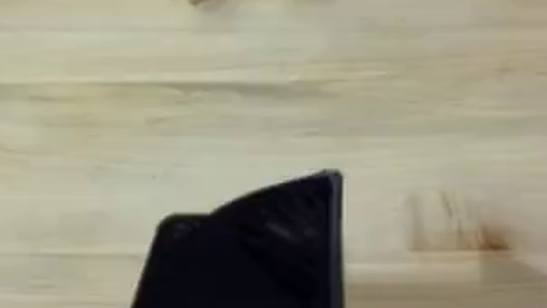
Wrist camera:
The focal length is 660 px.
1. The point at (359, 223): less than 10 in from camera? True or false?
false
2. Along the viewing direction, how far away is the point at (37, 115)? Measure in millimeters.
549
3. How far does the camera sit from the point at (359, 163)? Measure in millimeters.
510
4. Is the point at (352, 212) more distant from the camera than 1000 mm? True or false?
false
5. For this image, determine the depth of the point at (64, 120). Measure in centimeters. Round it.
55
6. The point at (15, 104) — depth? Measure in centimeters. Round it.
55
